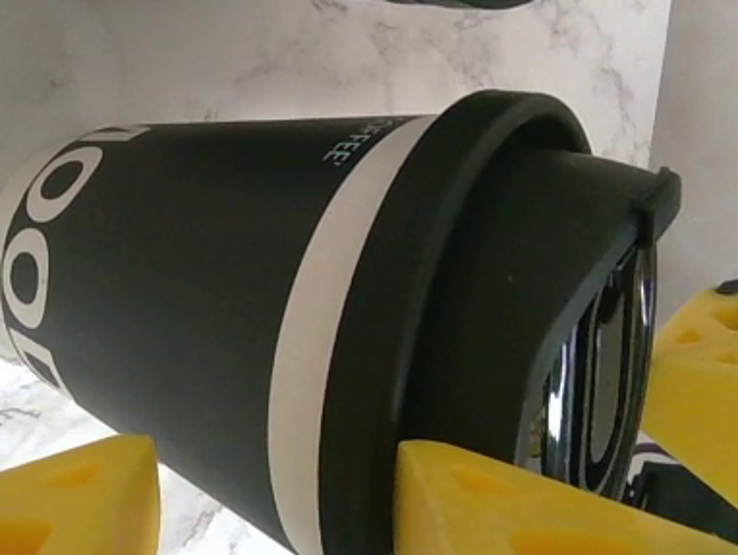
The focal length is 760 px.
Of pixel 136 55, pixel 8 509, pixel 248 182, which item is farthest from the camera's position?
pixel 136 55

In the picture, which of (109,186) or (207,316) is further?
(109,186)

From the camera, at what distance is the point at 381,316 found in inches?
3.74

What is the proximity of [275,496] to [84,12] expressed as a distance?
0.404 feet

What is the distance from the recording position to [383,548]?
0.317 feet

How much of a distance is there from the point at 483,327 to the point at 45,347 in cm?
9.2

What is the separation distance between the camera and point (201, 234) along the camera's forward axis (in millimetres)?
116

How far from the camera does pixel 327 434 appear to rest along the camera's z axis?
96mm

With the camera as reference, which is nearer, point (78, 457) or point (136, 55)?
point (78, 457)

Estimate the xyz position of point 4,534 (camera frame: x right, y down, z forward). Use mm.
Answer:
(-34, 24, 68)

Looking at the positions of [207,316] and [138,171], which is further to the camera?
[138,171]

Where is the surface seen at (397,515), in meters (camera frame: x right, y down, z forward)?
(0.003, 0.029, 0.096)

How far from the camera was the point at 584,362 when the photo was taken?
11.5 cm

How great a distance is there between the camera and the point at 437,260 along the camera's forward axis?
0.320 feet

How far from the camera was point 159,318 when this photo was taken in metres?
0.117

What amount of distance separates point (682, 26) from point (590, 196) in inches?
25.28

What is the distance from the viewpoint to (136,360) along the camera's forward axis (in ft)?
0.400

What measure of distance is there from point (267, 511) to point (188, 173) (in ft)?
0.187

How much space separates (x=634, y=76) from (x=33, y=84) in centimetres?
48.9

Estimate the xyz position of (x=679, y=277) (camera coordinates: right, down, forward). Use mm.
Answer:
(274, -1, 715)

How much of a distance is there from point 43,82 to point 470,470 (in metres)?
0.132

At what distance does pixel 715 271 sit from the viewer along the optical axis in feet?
2.298

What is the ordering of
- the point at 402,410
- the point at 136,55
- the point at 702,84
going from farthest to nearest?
the point at 702,84 > the point at 136,55 > the point at 402,410
